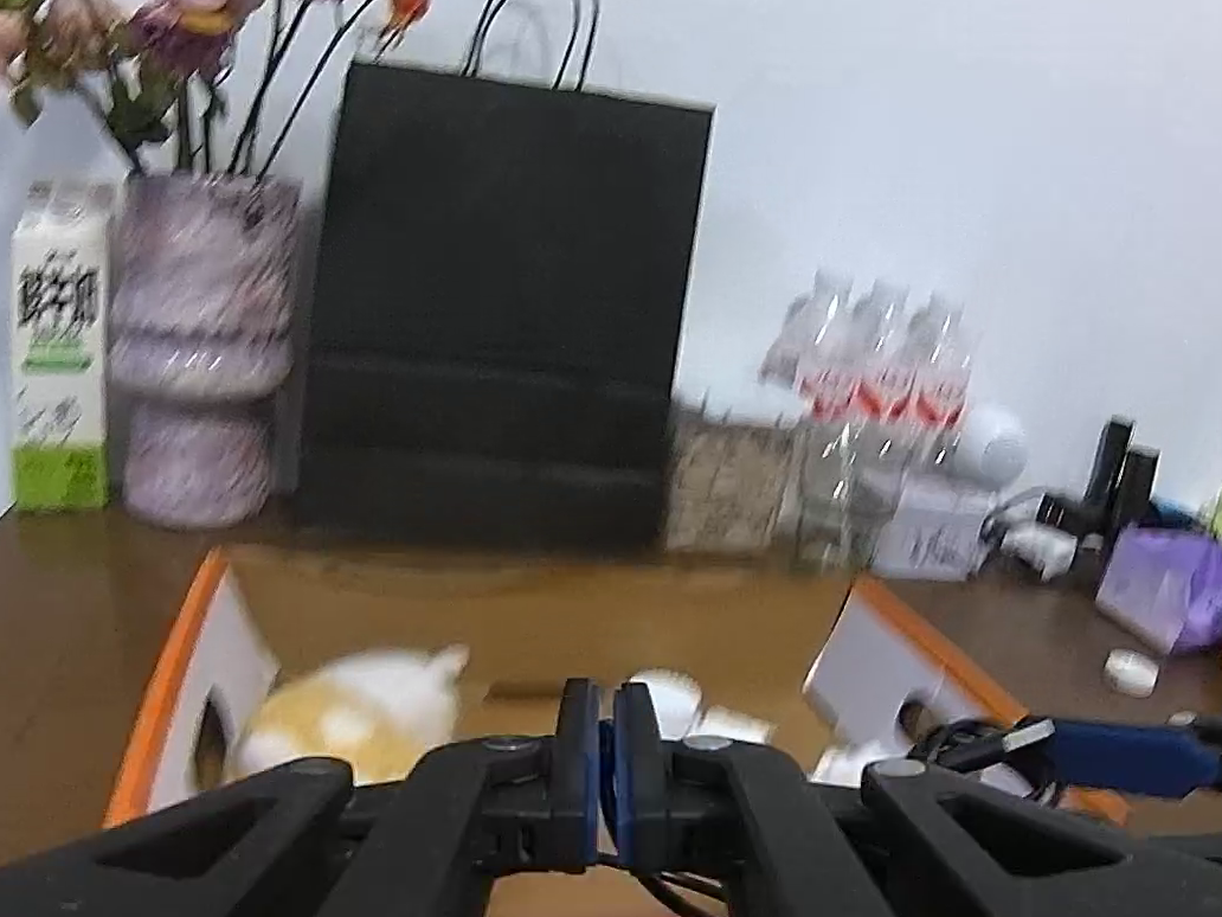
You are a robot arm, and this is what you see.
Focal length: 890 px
Q1. Camera directions only: what left/right, up/down and forward/back move takes the black paper bag at (503, 307) to the milk carton at (65, 348)? Report lengths in mm.
A1. left: 314, then down: 25, then back: 57

Q2. Measured from the camera's view, what's the offset of the purple packet at (1172, 597) from the black paper bag at (503, 307) in left/right, up/down and forward/back? Report lengths in mm.
A2. right: 529, then down: 213, then forward: 13

Q3. Is the width of the black paper bag at (503, 307) smaller than 100 millimeters? Reply YES or NO.
A3. NO

Q4. Going from the small white cap at (1131, 668) to the milk carton at (65, 348), what are the camera-frame left/right, up/down and forward/back distances? Report lengths in mm.
A4. left: 765, then up: 230, then back: 12

